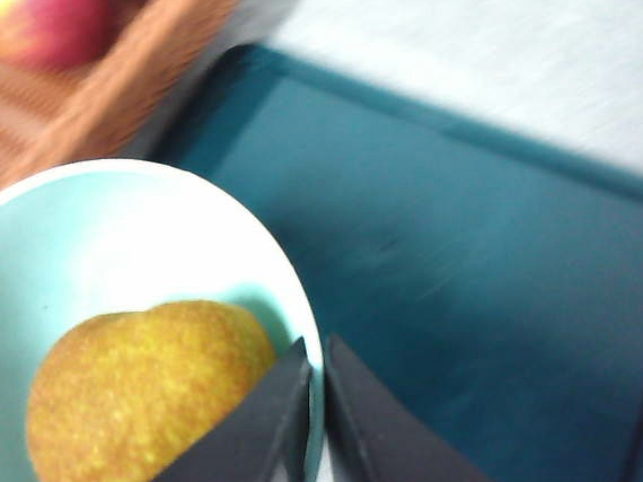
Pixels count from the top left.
**Hey, which is nearer the camera, point (376, 356) or point (70, 253)? Return JSON.**
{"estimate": "point (70, 253)"}

**What's the distance to the apple at (31, 7) from the camera position? In centimetres, please. Return JSON.**
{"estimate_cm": 23.8}

**Range to the kiwifruit at (143, 396)? In centimetres, please. Return JSON.**
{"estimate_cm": 12.7}

**Would you say point (466, 148) is behind point (186, 435), depth-wise, from the camera's view? Return JSON.**
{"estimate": true}

**Tell me if point (581, 29) is nearer to the camera than 60 centimetres. Return JSON.**
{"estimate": true}

**Farther one, point (211, 221) or point (435, 353)? Return JSON.**
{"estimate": "point (435, 353)"}

**I'm wondering how far point (581, 29) is from the kiwifruit at (143, 396). In centimetres, please. Return JSON.**
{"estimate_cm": 27.5}

